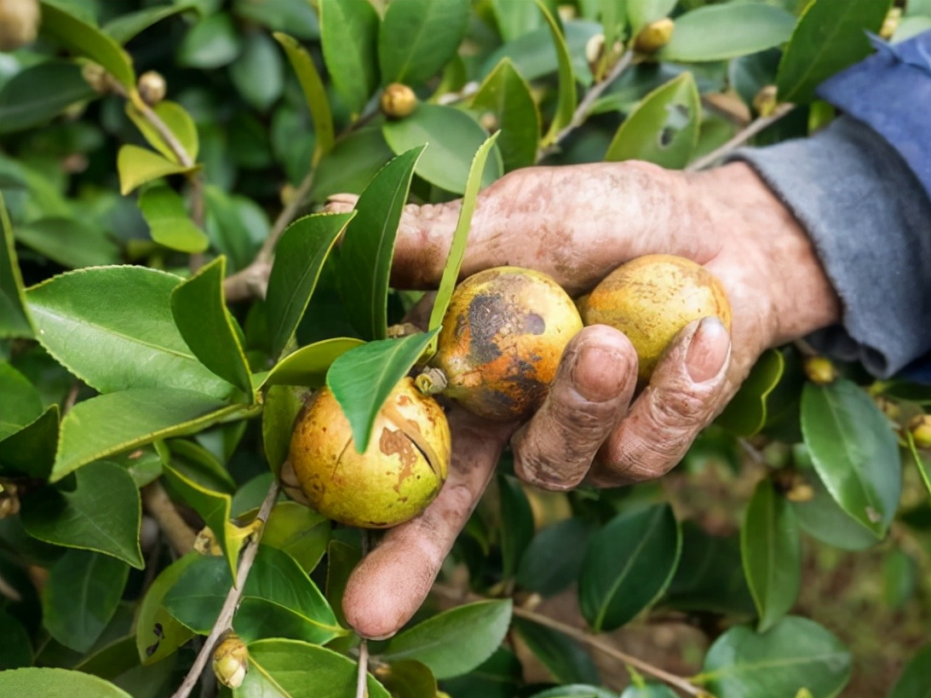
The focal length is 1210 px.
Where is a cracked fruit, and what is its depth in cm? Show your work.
Position in the image: (377, 467)
Edge pixels: (294, 470), (449, 448)
Size in pixels = sqrt((449 - 294)^2 + (470 - 448)^2) = 157 px
True size ≈ 4.6 cm
Depth = focal length * true size / size in pixels = 1210 * 4.6 / 157 = 35.5 cm
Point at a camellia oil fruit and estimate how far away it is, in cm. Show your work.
Position in the image: (501, 343)
Edge pixels: (459, 403), (547, 275)
Size in pixels = sqrt((547 - 459)^2 + (403 - 275)^2) = 155 px
True size ≈ 4.9 cm
Depth = focal length * true size / size in pixels = 1210 * 4.9 / 155 = 38.3 cm
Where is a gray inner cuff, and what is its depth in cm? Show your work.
Position in the image: (868, 243)
Edge pixels: (816, 134), (927, 356)
Size in pixels = sqrt((927 - 816)^2 + (356 - 134)^2) = 248 px
True size ≈ 9.8 cm
Depth = focal length * true size / size in pixels = 1210 * 9.8 / 248 = 47.8 cm
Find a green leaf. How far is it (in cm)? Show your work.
Position in the image: (118, 331)
Edge pixels: (31, 289), (229, 388)
Size in pixels = sqrt((229 - 31)^2 + (388 - 289)^2) = 221 px
True size ≈ 6.4 cm
Depth = focal length * true size / size in pixels = 1210 * 6.4 / 221 = 35.0 cm
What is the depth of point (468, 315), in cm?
38.0
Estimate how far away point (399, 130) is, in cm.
45.1
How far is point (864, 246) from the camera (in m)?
0.479
